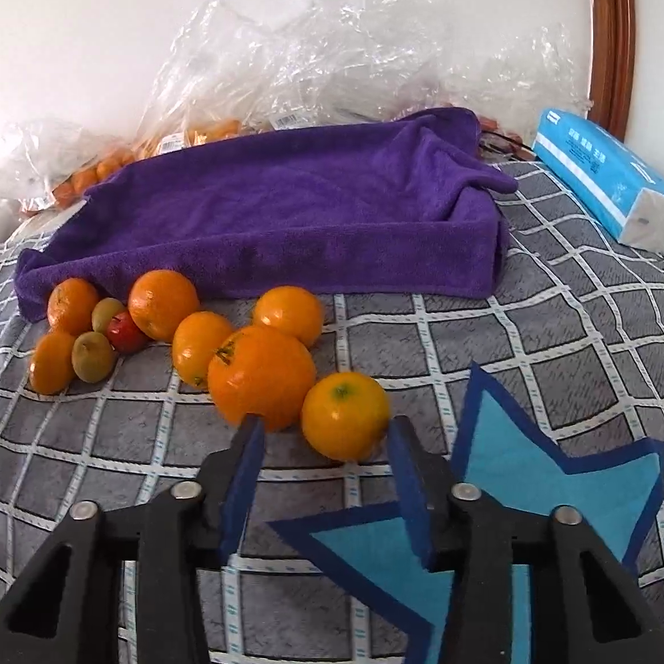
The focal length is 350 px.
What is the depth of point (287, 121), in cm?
33.6
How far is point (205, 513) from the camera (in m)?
0.070
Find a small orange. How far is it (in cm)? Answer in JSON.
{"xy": [344, 414], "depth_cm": 11.4}
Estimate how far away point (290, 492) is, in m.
0.121
